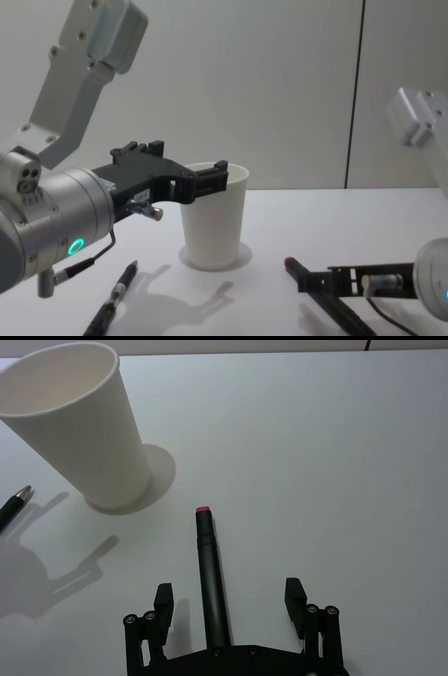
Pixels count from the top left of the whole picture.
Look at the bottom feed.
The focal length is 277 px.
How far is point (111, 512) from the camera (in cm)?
26.0
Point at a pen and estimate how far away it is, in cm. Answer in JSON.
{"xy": [211, 571], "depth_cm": 20.1}
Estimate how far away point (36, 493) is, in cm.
28.0
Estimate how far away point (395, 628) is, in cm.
18.7
